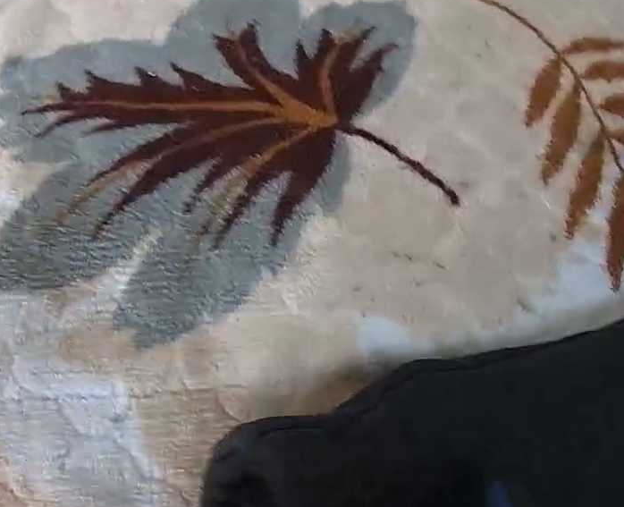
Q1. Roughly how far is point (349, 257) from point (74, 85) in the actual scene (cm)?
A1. approx 10.8 cm

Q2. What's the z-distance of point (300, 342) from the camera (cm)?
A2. Approximately 14.7 cm.

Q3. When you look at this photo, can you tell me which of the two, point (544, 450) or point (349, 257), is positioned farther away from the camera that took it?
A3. Farther: point (349, 257)

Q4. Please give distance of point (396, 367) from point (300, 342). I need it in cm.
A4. roughly 2.7 cm

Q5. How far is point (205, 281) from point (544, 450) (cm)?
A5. 10.0 cm

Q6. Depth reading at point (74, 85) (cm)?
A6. 16.7 cm from the camera.

